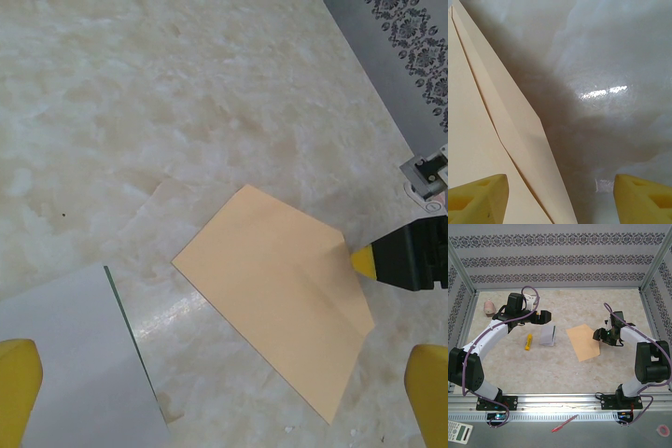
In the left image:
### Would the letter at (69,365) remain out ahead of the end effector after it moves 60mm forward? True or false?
true

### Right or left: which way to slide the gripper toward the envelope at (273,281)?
right

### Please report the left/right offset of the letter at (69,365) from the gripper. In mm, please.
left: 107mm

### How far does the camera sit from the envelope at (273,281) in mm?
~374mm

